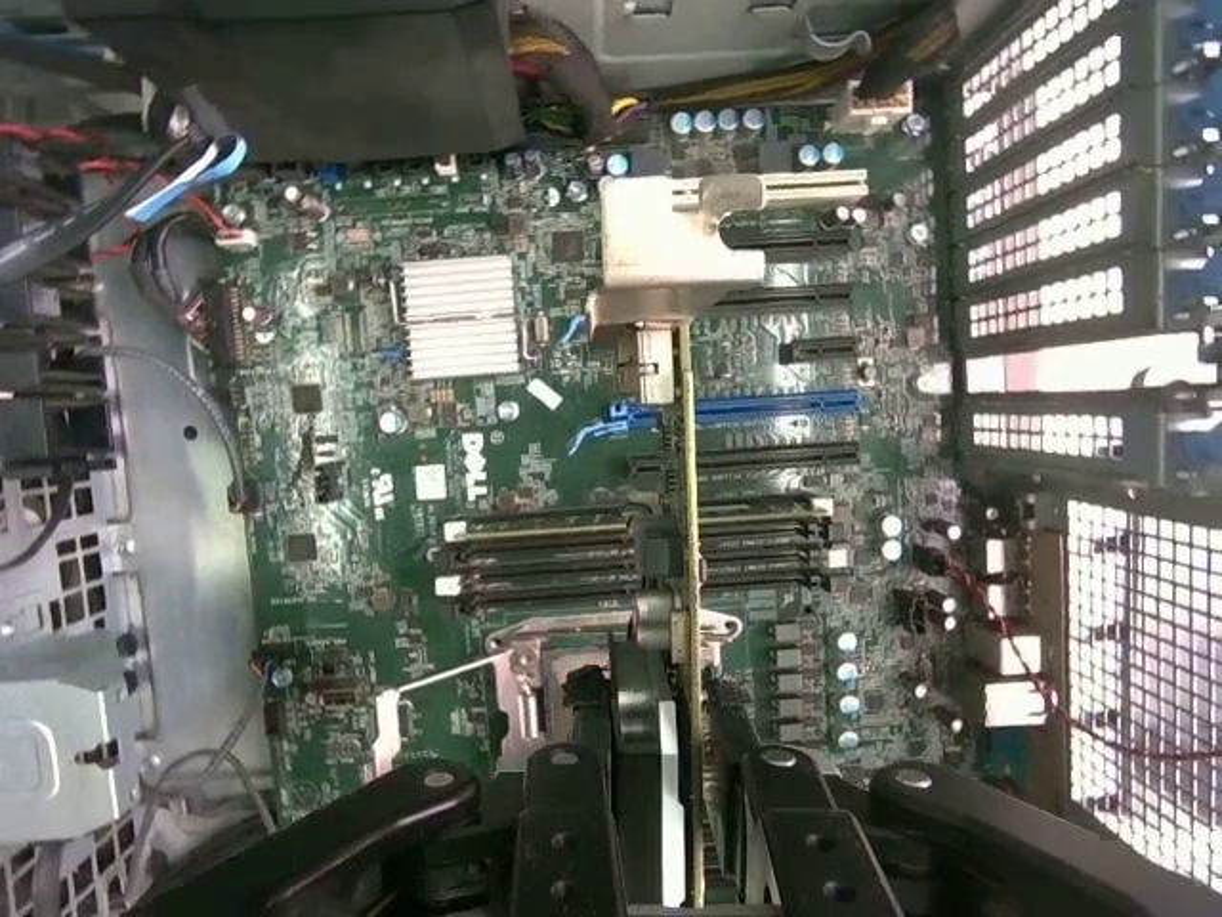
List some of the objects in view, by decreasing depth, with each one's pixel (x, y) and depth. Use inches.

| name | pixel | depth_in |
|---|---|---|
| green computer motherboard | [358, 465] | 11.6 |
| silver heatsink | [457, 316] | 11.3 |
| black cable | [239, 491] | 10.6 |
| black cable | [62, 505] | 10.1 |
| black cable | [130, 125] | 9.9 |
| red cable | [29, 134] | 9.1 |
| black cable | [573, 75] | 8.7 |
| blue cable | [207, 169] | 7.7 |
| black cable | [50, 241] | 7.7 |

